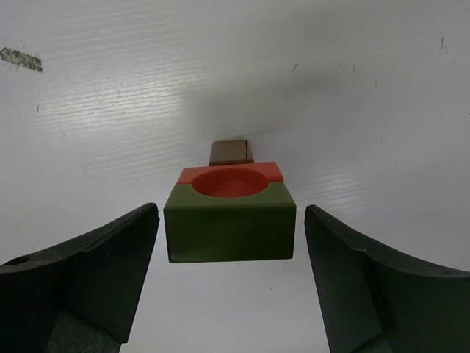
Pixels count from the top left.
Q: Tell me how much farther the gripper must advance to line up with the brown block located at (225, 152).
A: 6.4 centimetres forward.
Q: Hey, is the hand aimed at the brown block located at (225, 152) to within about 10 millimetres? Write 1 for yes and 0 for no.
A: 0
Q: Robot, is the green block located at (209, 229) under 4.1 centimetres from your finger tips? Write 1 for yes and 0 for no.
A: 1
